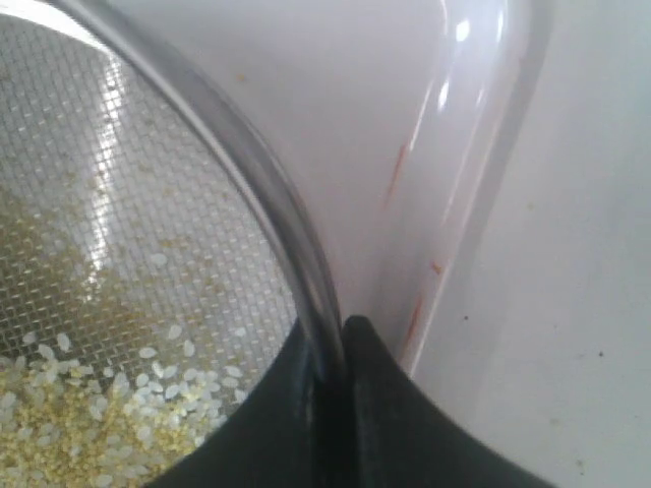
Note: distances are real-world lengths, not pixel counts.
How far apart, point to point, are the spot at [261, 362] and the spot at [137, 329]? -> 1.4 inches
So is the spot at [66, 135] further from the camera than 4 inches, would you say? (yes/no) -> Yes
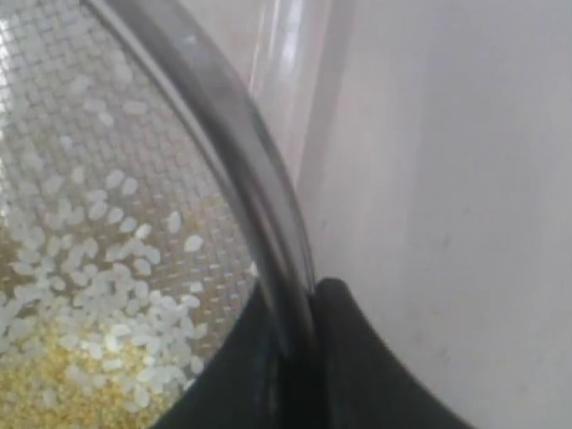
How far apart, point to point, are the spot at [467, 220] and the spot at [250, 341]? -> 4.1 inches
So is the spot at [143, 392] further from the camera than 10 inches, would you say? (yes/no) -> No
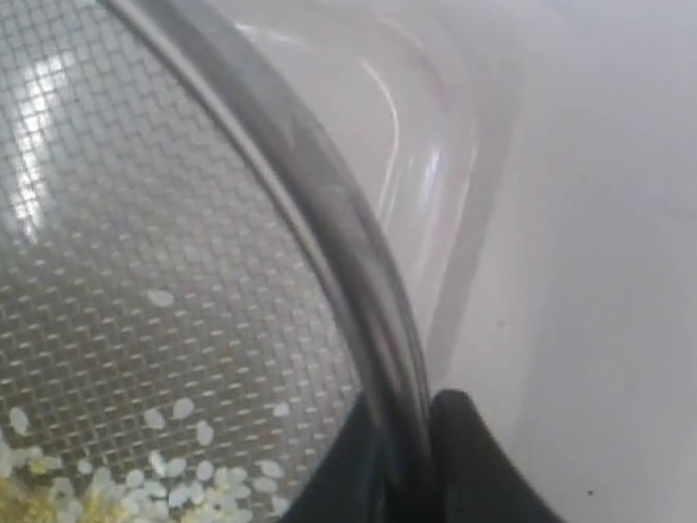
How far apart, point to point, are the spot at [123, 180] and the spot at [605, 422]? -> 4.6 inches
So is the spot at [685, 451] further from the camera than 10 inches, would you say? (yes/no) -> No
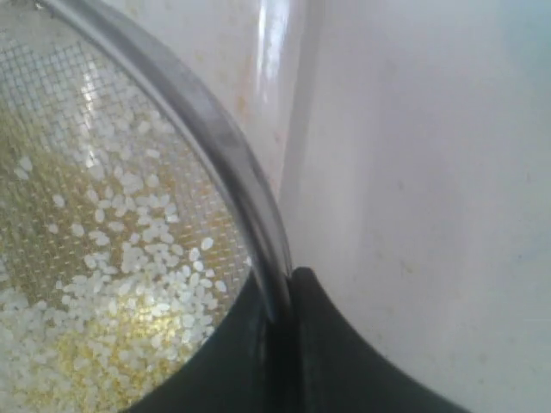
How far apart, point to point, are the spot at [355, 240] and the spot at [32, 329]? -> 4.9 inches
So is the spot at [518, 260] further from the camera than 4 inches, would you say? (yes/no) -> Yes
